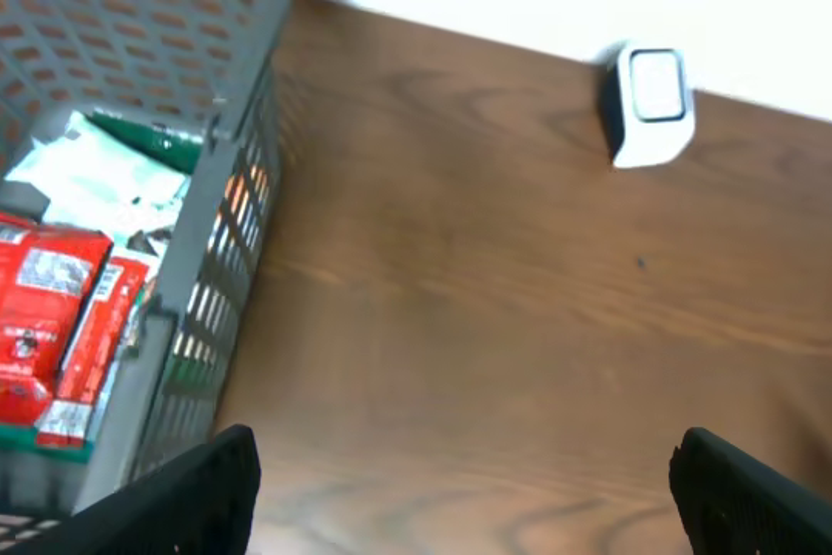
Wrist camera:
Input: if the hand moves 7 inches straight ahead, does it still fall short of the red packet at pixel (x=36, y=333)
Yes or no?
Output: Yes
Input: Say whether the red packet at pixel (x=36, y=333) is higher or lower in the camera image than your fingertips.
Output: Higher
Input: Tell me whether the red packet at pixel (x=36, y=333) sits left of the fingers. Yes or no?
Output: Yes
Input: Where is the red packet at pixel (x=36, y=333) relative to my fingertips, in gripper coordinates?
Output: 12.8 inches to the left / 5.2 inches down / 9.7 inches forward
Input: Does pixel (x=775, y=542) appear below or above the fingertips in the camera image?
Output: Below
